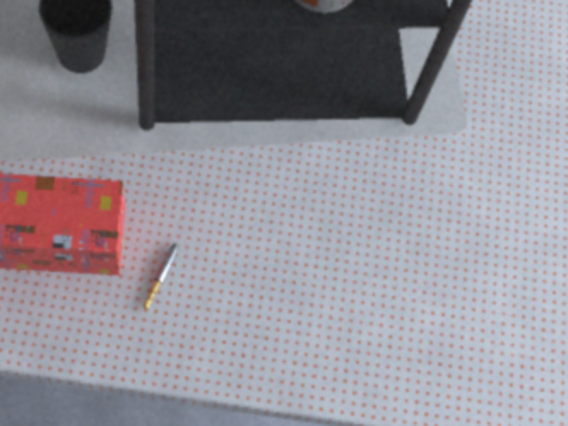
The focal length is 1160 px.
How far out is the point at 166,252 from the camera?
45.69 inches

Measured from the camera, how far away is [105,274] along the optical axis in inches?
45.30

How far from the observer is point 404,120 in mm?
1239

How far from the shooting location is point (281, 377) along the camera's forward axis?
1.134 meters

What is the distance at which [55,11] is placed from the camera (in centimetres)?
118.8

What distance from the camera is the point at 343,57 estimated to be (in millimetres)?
1259

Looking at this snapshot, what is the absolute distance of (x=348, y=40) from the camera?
49.90 inches

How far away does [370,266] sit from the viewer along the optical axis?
1.183 metres

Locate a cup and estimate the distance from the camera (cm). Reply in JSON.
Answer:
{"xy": [77, 16], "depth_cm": 121.7}
